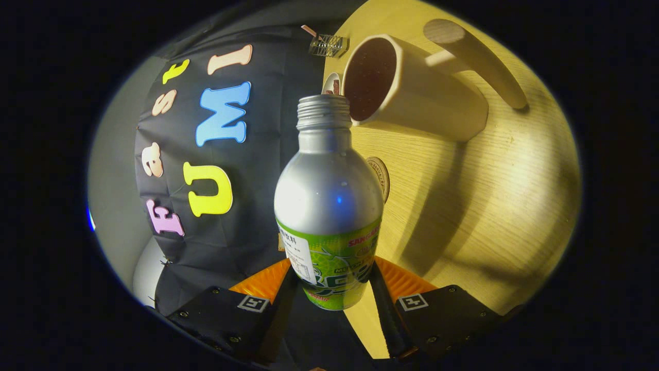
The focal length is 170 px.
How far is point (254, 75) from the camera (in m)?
0.55
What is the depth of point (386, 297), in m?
0.08
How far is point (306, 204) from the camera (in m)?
0.08
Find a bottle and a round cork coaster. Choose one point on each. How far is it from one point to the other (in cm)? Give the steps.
Bottle: pixel (328, 194), depth ≈ 7.6 cm
Round cork coaster: pixel (374, 161), depth ≈ 27.8 cm
Offset in the image plane ≈ 9.3 cm
Depth offset = 27.8 - 7.6 = 20.2 cm
Total distance = √(offset in the image plane² + depth offset²) = √(9.3² + 20.2²) = 22.2 cm
